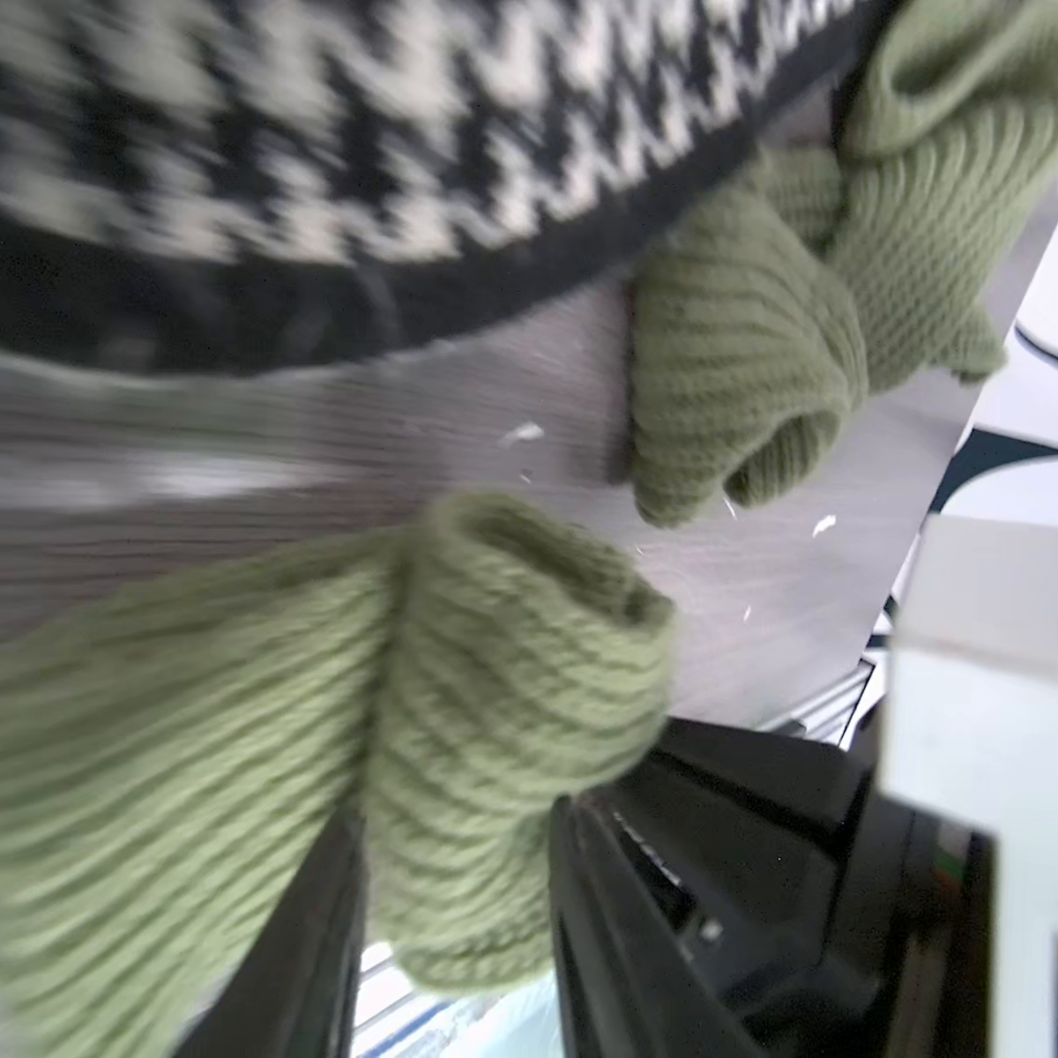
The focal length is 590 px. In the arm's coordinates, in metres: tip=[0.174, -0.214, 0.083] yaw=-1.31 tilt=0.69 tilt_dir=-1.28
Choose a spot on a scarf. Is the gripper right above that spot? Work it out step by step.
Scarf: at (505, 659)
Spot straight below the gripper: (335, 711)
Offset right in the picture ≈ 0.023 m
Offset up in the picture ≈ 0.016 m
Picture right, in the arm's axes = (cos(yaw), sin(yaw)) = (cos(-1.31), sin(-1.31)) = (0.258, -0.966)
Picture up, in the arm's axes = (-sin(yaw), cos(yaw)) = (0.966, 0.258)
Move = offset right · picture right + offset up · picture up = 0.023 · (0.258, -0.966) + 0.016 · (0.966, 0.258) = (0.021, -0.018) m
Goal = tip + move = (0.174, -0.214) + (0.021, -0.018) = (0.195, -0.232) m
Length of the move = √(0.021² + (-0.018)²) = 0.028 m
Lined up (within 0.02 m)? 0.028 ≥ 0.02, so no
